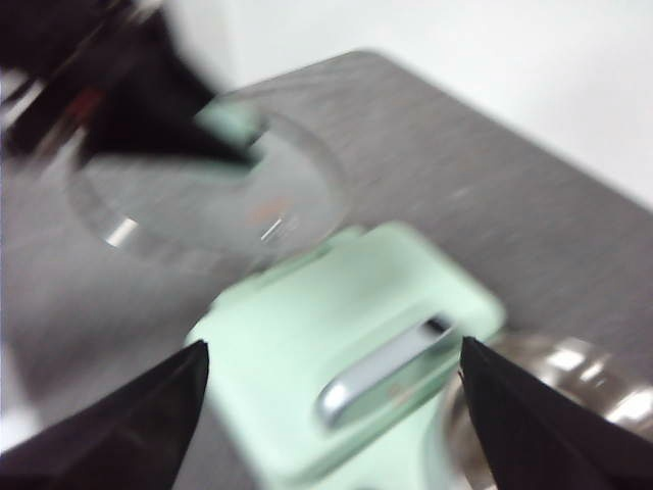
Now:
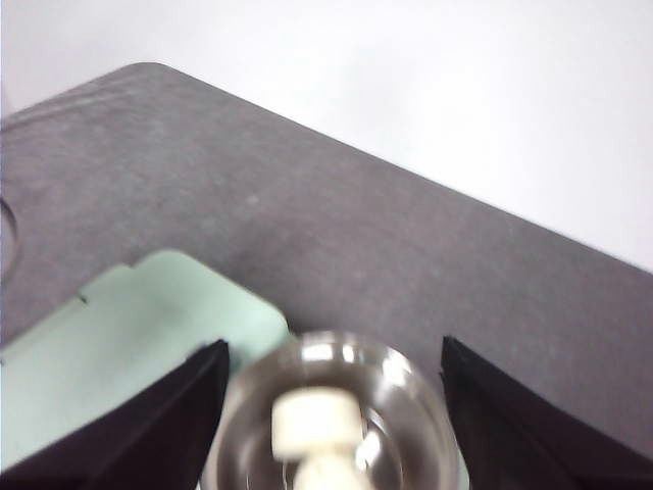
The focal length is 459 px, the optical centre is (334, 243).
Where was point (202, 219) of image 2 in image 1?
[410, 203]
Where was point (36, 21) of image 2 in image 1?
[277, 1]
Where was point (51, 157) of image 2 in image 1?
[288, 124]
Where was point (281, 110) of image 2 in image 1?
[495, 111]
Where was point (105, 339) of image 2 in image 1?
[346, 287]
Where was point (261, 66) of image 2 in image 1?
[488, 66]
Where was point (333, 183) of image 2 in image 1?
[541, 192]
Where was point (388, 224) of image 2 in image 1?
[598, 244]
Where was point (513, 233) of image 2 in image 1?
out of view
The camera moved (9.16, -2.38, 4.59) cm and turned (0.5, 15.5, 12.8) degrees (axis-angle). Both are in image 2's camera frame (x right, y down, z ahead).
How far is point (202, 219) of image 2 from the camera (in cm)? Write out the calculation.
Same point in image 1: (410, 203)
Lens distortion: small
With the camera's turn undone = (410, 203) rotated by (-0.5, -15.5, -12.8) degrees = (276, 205)
Shift in x = 276 - 202 = 74 px
Pixels from centre = 276 - 334 = -58 px
Depth = (focal length * move right - pixels from centre * move ahead) / shift = (459 * 9.16 - (-58) * 4.59) / 74 = (4204.44 - (-266.22)) / 74 = 4470.66 / 74 = 60.4 cm
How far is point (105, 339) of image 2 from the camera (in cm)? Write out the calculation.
Same point in image 1: (346, 287)
Lens distortion: small
With the camera's turn undone = (346, 287) rotated by (-0.5, -15.5, -12.8) degrees = (231, 303)
Shift in x = 231 - 105 = 126 px
Pixels from centre = 231 - 334 = -103 px
Depth = (focal length * move right - pixels from centre * move ahead) / shift = (459 * 9.16 - (-103) * 4.59) / 126 = (4204.44 - (-472.77)) / 126 = 4677.21 / 126 = 37.1 cm
